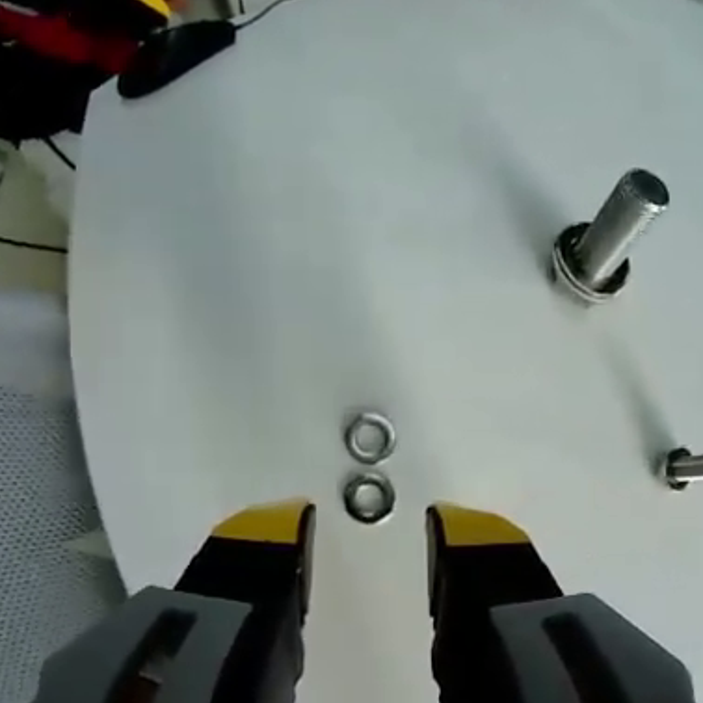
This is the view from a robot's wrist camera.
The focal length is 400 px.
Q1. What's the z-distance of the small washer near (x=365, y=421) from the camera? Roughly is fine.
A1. 15 centimetres

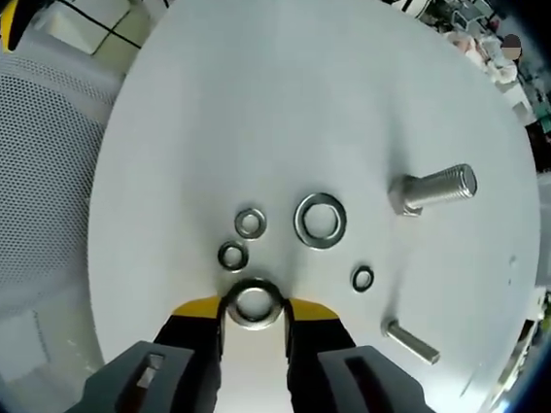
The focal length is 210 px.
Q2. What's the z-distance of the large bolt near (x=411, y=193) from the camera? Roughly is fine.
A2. 10 centimetres

